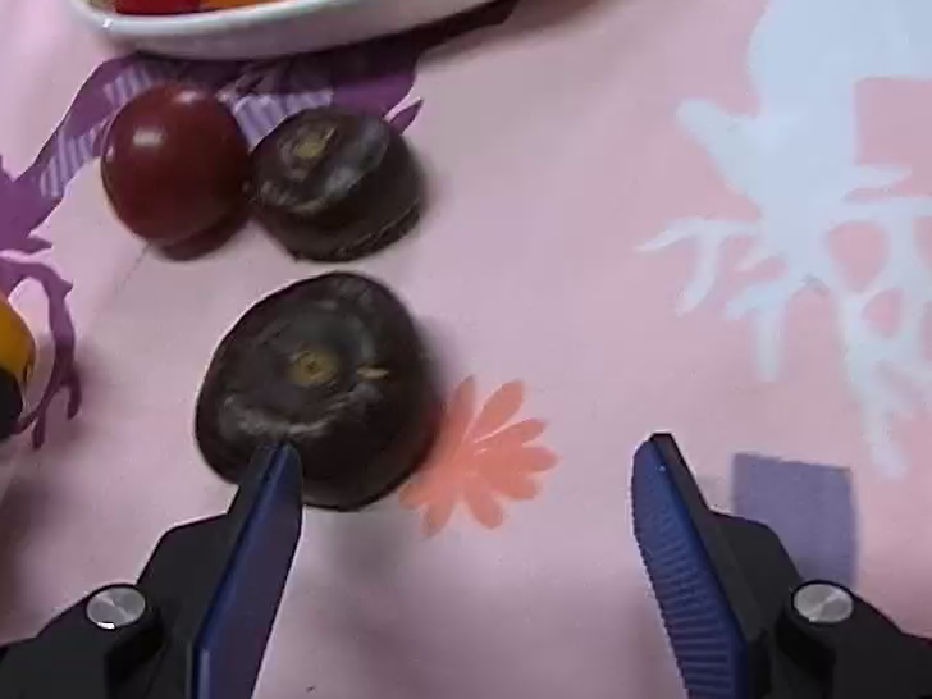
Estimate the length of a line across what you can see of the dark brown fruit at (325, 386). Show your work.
True size ≈ 4.6 cm
Edge pixels: (214, 354), (437, 418)
Size in the image = √((437 - 214)² + (418 - 354)²) = 232 px
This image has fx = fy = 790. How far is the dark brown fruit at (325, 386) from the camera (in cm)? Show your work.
Distance = focal length × true size / size in the image = 790 × 4.6 / 232 = 15.7 cm
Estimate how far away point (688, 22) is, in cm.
22.2
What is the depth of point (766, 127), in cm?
18.7
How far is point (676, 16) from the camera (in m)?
0.226
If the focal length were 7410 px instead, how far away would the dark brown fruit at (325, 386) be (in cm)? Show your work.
Distance = focal length × true size / size in the image = 7410 × 4.6 / 232 = 146.9 cm
